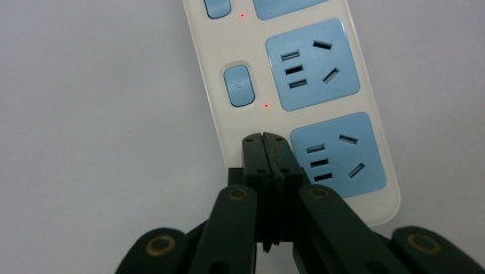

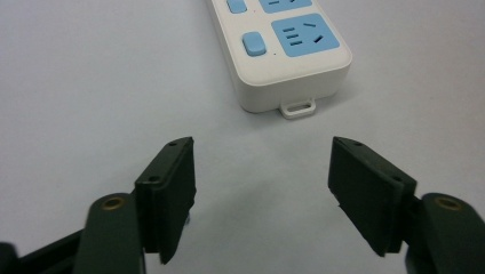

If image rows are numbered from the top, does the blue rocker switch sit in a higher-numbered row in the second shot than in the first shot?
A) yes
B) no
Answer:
B) no
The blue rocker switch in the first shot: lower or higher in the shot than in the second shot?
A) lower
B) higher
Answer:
A) lower
